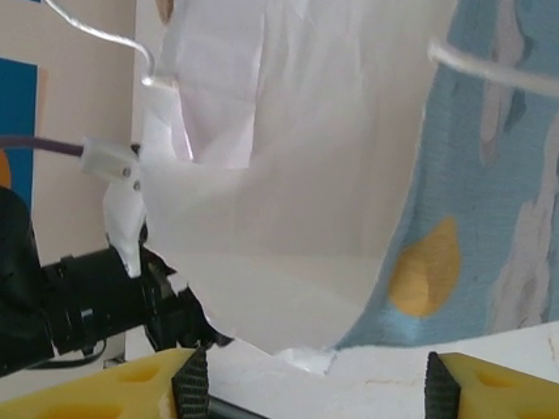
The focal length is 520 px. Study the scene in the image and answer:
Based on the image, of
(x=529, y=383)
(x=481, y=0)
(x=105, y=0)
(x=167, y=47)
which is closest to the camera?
(x=529, y=383)

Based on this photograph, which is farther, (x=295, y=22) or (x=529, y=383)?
(x=295, y=22)

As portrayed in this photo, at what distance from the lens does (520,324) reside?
186 millimetres

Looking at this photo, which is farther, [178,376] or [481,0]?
[481,0]

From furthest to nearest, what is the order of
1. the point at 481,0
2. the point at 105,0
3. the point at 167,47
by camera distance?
the point at 105,0, the point at 167,47, the point at 481,0

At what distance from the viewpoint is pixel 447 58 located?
0.101 m

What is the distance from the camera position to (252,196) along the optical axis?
0.789 ft

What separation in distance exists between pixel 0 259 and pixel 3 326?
0.048 meters

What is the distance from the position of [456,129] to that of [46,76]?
0.884m

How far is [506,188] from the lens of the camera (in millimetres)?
154

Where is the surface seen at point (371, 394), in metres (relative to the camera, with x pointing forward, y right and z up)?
(0.452, 0.081, -0.163)

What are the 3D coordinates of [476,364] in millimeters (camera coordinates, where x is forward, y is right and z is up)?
(83, 32, -25)

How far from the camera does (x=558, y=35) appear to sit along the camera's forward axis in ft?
0.537

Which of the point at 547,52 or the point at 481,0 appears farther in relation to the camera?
the point at 547,52

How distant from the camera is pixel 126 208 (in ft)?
1.066

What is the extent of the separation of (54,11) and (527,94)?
2.993ft

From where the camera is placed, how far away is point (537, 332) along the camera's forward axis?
343mm

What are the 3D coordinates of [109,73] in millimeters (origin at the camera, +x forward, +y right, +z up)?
(938, -308, 247)

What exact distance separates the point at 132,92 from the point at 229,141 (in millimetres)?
798

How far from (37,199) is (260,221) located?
0.715 m

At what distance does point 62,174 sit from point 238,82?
729 millimetres

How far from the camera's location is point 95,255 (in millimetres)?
345

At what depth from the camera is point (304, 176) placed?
10.18 inches
